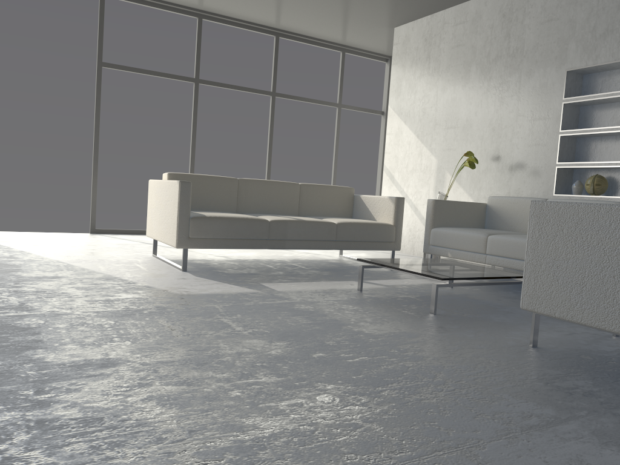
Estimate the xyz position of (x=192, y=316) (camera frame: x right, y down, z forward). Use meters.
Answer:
(-0.50, 0.36, 2.31)

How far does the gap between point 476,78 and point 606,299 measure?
360 cm

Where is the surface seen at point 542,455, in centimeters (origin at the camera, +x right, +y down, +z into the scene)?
(53, 51, 122)

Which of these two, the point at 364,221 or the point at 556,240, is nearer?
the point at 556,240

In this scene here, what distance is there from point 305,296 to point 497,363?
1.23m

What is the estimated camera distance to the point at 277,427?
4.17ft

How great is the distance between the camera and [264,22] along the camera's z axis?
618cm

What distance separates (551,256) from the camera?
2038 millimetres

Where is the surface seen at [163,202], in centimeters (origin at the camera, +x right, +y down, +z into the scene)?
(-103, -21, 375)

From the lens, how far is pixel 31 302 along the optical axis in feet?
7.74

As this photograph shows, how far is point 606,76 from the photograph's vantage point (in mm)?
4152

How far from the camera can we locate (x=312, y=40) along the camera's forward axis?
6685mm

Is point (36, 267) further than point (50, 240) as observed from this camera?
No

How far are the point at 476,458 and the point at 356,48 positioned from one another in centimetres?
647

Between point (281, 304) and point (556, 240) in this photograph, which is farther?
point (281, 304)

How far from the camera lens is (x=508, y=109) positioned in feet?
15.3

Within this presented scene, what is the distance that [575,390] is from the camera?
1.68 meters

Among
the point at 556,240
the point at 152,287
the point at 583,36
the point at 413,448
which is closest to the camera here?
the point at 413,448

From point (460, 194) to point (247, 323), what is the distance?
3427mm

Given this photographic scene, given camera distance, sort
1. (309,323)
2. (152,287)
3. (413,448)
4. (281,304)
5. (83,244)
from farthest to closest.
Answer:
(83,244), (152,287), (281,304), (309,323), (413,448)

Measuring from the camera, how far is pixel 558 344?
2.26 m

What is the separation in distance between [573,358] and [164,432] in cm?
158

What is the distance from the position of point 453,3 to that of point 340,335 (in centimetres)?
421
